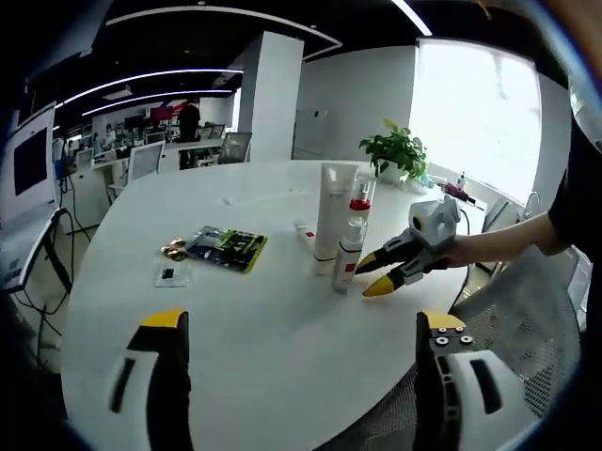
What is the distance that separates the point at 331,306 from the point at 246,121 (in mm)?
3018

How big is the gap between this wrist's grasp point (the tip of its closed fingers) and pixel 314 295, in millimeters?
176

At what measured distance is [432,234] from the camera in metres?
0.25

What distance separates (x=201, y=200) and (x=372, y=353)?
594 mm

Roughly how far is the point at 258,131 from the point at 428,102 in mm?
2393

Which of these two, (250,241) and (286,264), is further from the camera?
(250,241)

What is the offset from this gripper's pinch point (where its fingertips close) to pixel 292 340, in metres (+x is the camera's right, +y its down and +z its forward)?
(-0.013, 0.092, 0.092)

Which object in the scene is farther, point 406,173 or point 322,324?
point 406,173

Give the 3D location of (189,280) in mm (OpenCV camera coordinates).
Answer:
(-189, 90, 277)

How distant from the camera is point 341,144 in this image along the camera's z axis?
3.01 m

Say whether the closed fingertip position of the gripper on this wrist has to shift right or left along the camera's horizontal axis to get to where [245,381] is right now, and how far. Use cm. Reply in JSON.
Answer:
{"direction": "left", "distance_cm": 6.2}

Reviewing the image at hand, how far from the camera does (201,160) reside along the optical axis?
2042 mm

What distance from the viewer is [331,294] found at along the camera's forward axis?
29.5 cm

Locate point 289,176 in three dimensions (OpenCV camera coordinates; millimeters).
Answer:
(-71, -226, 887)

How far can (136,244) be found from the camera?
325mm

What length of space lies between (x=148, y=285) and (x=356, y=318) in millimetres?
339

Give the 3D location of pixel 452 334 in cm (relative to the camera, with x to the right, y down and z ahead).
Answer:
(7.6, 5.6, 6.8)

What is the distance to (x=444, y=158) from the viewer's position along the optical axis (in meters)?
1.86

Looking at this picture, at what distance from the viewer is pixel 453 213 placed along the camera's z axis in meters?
0.23

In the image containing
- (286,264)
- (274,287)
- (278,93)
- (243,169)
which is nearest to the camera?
(274,287)

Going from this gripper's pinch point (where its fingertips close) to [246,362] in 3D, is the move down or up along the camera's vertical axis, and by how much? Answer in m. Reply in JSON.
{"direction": "down", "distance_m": 0.106}

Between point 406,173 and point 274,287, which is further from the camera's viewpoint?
point 406,173

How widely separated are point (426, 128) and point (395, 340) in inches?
102.35

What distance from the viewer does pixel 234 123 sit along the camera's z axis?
4.87m

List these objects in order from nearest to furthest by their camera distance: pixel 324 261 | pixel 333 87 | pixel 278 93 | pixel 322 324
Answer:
pixel 322 324, pixel 324 261, pixel 278 93, pixel 333 87

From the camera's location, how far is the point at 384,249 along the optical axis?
0.33 m

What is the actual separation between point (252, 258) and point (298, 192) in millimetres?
400
